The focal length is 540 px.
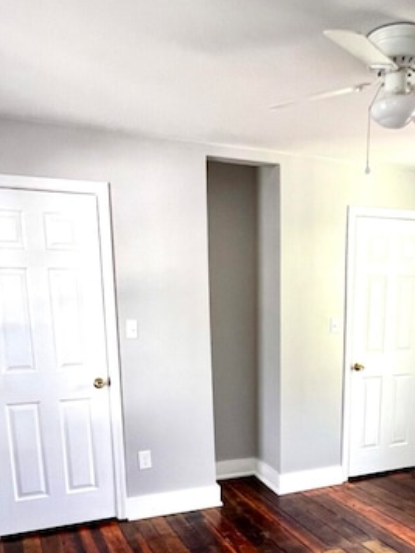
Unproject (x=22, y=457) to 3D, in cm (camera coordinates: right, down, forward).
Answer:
(-110, 110, 322)

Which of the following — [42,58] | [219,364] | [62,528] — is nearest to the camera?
[42,58]

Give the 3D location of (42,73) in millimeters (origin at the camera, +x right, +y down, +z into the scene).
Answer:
(-669, -788, 2692)

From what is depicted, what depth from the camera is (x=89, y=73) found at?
2661mm

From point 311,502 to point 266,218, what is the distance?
2.06 m

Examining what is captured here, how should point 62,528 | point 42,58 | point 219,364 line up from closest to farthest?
point 42,58
point 62,528
point 219,364

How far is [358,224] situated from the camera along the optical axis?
410 centimetres

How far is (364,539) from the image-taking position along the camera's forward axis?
2.92 m

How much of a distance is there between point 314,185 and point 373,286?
2.82 feet

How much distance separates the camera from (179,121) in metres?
3.30

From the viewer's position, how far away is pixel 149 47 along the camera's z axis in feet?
7.77

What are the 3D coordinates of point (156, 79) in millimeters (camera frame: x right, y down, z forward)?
(-197, -786, 2688)

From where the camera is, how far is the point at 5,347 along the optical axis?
325 cm

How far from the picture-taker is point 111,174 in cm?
354

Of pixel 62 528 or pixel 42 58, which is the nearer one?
pixel 42 58

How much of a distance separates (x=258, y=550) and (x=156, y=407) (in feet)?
3.81

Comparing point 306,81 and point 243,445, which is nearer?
point 306,81

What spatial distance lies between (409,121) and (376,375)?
2.50m

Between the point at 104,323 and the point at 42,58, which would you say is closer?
the point at 42,58

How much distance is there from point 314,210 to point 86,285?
165 cm

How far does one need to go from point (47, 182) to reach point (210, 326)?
1.37 m

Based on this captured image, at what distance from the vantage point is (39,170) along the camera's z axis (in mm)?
3419

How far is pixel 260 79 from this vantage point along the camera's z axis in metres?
2.62
